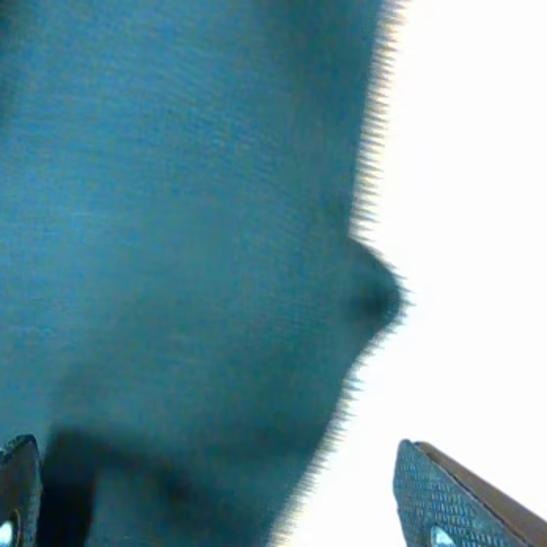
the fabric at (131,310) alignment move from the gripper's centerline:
left by 27 mm, up by 5 mm
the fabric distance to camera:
138 mm
